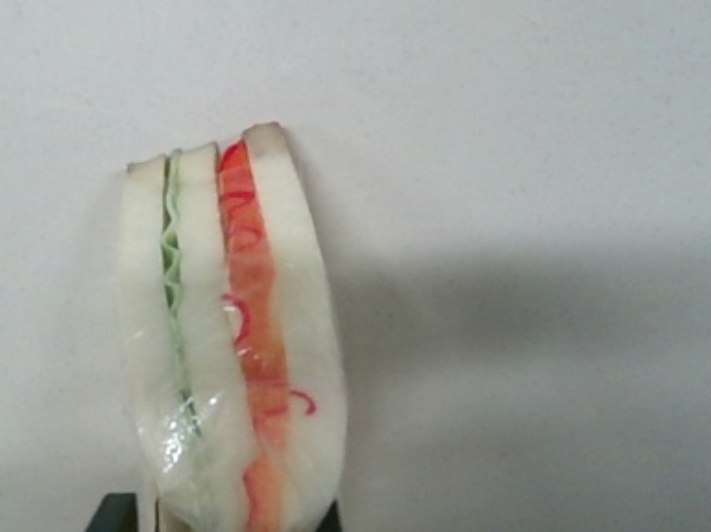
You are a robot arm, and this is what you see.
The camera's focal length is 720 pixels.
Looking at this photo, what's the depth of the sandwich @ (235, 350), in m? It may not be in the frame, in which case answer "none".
~0.153 metres

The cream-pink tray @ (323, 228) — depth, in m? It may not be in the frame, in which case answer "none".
none

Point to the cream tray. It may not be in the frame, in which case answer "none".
none

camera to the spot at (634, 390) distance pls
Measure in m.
~0.224 metres

